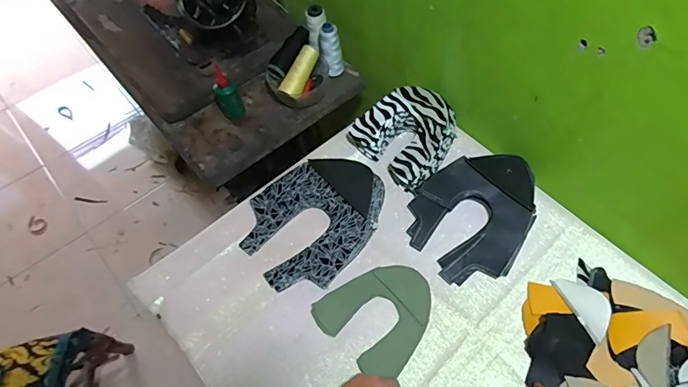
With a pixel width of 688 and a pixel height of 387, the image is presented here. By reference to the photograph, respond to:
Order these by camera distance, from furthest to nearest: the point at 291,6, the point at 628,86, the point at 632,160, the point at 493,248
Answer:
1. the point at 291,6
2. the point at 493,248
3. the point at 632,160
4. the point at 628,86

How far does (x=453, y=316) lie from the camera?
2.100 feet

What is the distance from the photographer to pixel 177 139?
2.799ft

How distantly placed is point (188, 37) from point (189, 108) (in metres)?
0.179

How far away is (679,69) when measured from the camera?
429 mm

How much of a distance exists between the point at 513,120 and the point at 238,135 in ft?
1.686

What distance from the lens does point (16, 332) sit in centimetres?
144.2

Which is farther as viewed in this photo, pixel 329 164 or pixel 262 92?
pixel 262 92

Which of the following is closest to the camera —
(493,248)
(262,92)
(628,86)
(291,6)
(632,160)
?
(628,86)

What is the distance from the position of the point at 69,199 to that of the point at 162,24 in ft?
3.268

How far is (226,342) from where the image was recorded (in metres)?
0.657

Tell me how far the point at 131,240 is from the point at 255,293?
112.0cm

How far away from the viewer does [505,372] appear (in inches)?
23.39

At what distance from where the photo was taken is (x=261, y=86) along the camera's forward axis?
0.933 metres

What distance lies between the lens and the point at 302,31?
2.861 ft

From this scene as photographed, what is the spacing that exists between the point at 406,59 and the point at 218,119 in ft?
1.303

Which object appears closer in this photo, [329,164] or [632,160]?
[632,160]

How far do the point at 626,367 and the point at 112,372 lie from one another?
136.4 cm

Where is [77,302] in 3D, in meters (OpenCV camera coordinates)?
(-0.824, 0.340, 1.437)

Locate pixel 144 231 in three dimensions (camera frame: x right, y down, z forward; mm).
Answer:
(-722, 139, 1654)

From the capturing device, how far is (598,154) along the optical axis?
58.3 cm

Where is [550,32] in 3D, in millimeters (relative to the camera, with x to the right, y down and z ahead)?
(268, -208, 533)
